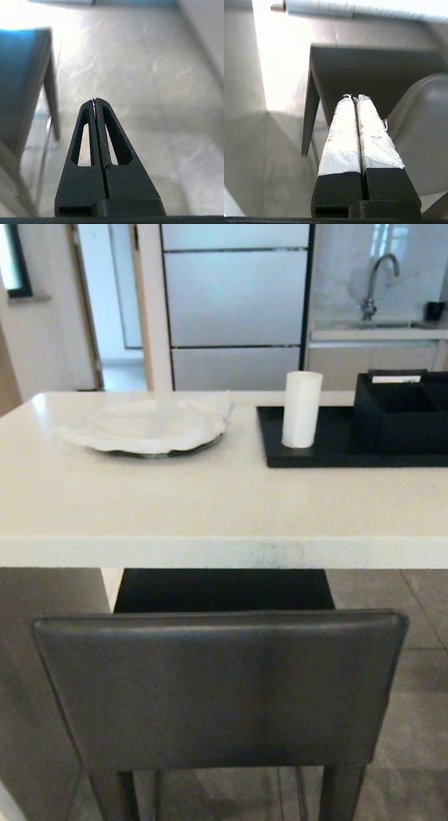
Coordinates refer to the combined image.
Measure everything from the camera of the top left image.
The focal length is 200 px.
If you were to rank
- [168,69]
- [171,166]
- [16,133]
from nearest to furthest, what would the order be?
1. [16,133]
2. [171,166]
3. [168,69]

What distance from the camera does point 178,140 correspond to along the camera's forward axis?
3.443 ft

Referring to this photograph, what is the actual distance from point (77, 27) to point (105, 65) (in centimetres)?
50.1

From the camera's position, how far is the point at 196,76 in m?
1.374

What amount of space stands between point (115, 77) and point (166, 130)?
1.476 feet

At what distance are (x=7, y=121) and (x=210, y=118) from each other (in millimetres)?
1095

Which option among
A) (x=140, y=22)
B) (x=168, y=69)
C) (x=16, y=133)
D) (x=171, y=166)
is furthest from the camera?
(x=140, y=22)

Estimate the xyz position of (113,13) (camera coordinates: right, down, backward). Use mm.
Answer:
(5, -858, -1775)

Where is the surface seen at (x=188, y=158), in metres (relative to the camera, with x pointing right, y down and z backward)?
(0.348, 0.215, -0.994)

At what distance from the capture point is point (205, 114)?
117.9 centimetres

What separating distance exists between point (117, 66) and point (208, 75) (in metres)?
0.577

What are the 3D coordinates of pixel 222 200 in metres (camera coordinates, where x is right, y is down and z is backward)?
(0.445, 0.362, -0.894)

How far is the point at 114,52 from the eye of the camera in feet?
4.712

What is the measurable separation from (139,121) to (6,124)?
843 millimetres

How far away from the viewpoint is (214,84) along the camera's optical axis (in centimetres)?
134.4

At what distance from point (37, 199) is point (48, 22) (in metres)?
1.387

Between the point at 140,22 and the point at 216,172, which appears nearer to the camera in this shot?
the point at 216,172

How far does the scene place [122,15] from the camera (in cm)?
176.8

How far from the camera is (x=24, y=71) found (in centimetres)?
39.3

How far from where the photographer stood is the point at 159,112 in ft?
3.770

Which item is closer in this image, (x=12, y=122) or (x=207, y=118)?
(x=12, y=122)

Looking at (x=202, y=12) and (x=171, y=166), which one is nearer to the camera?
(x=171, y=166)

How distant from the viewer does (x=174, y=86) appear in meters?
1.293
